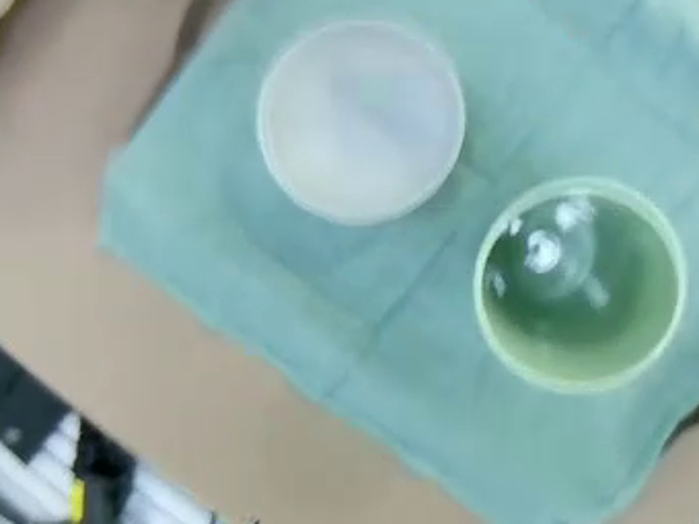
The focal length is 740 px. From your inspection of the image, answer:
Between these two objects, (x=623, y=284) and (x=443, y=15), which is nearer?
(x=623, y=284)

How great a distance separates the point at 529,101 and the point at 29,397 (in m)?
0.526

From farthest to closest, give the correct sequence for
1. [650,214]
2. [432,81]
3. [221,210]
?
1. [221,210]
2. [432,81]
3. [650,214]

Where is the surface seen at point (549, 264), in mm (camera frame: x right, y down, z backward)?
(122, 0, -443)

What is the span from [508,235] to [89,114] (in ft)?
0.964

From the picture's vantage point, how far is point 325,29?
407 millimetres

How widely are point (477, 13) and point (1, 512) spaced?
661 millimetres

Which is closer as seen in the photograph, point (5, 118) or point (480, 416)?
point (480, 416)

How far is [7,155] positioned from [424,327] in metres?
0.325

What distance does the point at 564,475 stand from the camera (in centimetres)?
44.6

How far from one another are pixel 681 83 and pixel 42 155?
0.426 meters

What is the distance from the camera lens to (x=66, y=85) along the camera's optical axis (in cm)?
49.1

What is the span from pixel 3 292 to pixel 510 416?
1.226ft

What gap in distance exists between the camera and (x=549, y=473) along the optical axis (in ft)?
1.465

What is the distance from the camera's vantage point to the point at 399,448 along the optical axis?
473mm

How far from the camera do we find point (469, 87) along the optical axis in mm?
441

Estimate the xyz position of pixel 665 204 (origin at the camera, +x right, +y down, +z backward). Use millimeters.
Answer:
(192, -39, -429)

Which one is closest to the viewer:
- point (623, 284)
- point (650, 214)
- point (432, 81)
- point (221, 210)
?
point (650, 214)

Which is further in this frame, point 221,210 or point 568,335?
point 221,210

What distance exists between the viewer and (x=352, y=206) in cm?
42.3

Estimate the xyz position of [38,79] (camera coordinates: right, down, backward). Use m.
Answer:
(-0.224, -0.134, -0.494)

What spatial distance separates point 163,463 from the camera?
0.509 meters

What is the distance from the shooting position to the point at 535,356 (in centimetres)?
31.6
